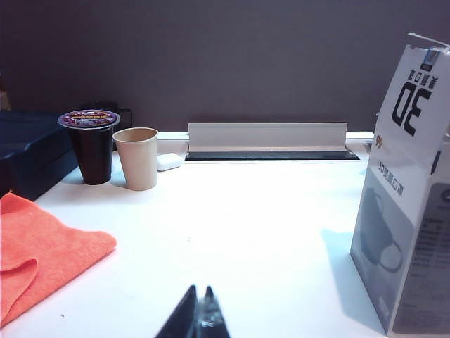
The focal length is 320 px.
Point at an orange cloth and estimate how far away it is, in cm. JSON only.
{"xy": [42, 246], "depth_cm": 40.1}
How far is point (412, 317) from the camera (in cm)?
28.4
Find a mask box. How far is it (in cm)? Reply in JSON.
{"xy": [411, 204], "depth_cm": 25.1}
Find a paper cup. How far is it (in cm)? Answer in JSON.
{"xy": [138, 158], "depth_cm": 51.8}
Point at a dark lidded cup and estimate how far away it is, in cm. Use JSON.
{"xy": [89, 144], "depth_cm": 52.3}
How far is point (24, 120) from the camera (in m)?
0.615
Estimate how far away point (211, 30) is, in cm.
68.0
